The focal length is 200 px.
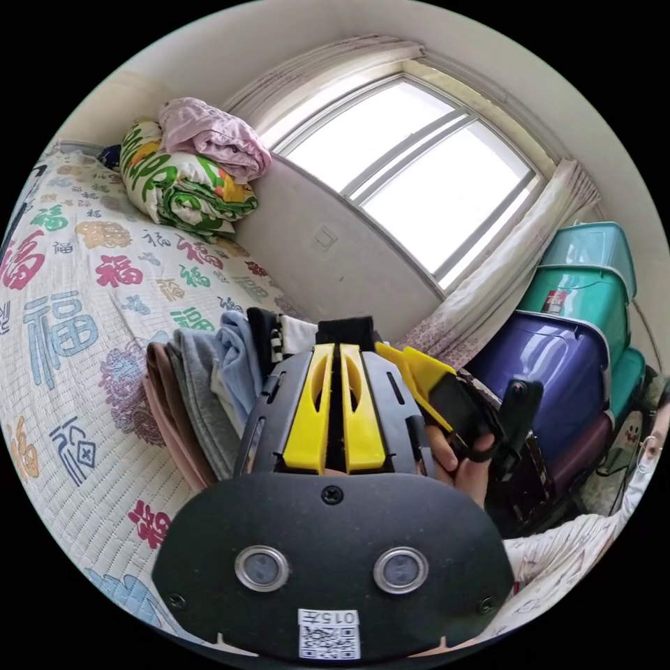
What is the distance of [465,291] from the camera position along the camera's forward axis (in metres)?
0.94

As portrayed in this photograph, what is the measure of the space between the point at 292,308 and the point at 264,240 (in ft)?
1.74

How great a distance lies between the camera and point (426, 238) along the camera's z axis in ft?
4.33

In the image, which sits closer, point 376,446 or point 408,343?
point 376,446

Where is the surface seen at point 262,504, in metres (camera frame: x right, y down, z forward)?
(-0.022, 0.046, 0.042)

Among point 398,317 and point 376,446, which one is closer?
point 376,446

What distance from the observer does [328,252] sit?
45.57 inches

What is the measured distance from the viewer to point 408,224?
131.2 centimetres

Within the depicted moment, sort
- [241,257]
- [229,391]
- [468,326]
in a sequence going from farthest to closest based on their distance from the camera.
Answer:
[241,257] > [468,326] > [229,391]

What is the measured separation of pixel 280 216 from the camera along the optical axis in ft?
3.70

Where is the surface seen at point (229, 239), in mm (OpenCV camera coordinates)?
(-765, -732, 1160)

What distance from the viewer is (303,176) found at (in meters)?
1.04

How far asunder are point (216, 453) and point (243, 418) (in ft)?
0.24

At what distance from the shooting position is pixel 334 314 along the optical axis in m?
1.27

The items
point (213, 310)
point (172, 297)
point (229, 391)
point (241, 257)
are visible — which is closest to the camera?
point (229, 391)

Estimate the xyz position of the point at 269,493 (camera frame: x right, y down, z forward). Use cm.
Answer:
(-2.0, 4.4, 4.5)

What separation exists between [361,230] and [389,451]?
4.195 feet

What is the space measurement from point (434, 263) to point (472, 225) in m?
0.50

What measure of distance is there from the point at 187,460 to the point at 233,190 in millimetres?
1353

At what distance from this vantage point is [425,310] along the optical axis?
1.17 meters

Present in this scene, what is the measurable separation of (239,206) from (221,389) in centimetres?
129.6

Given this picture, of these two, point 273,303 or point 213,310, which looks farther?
point 273,303

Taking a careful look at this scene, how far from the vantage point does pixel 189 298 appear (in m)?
0.52
